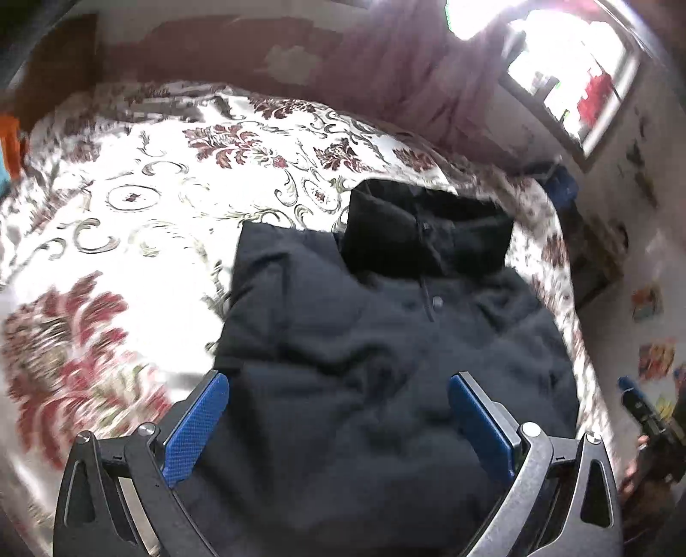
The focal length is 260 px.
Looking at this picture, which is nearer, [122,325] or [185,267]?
[122,325]

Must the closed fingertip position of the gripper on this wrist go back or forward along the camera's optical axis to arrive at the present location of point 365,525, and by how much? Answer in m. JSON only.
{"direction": "back", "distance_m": 0.022}

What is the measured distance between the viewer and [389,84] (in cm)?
71.9

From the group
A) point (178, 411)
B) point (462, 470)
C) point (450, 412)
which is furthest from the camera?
point (450, 412)

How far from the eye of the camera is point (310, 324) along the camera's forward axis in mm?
183

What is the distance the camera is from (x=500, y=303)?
0.997 feet

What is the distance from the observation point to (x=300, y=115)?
1.883 feet

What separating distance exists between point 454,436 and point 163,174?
40.2 cm

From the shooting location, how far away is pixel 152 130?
0.973ft

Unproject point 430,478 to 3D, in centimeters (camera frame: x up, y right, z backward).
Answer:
(-10.9, 5.6, -12.7)

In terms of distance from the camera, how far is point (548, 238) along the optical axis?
772 mm

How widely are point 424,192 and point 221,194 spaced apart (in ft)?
0.909

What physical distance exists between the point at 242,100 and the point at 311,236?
57.5 centimetres

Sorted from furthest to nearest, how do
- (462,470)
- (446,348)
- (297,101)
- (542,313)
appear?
(297,101) > (542,313) > (446,348) > (462,470)

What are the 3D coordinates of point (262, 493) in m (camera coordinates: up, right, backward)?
(-0.114, -0.045, -0.120)

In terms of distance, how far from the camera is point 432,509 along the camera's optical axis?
4.48 inches

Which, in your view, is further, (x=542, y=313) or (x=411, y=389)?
(x=542, y=313)

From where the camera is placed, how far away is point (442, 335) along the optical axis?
0.218 m

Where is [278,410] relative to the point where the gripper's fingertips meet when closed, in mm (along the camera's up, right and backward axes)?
(-31, -35, -14)

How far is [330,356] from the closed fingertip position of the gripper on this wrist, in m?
0.044

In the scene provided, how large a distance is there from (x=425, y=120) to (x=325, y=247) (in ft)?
2.924

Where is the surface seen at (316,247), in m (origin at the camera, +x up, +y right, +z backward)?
(0.059, -0.026, -0.301)

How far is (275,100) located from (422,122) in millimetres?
582

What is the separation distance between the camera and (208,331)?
198mm

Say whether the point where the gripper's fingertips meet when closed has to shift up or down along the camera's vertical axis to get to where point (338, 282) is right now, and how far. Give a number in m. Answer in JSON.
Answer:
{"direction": "up", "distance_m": 0.049}

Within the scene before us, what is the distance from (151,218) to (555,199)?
136.6 centimetres

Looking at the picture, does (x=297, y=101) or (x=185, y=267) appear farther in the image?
(x=297, y=101)
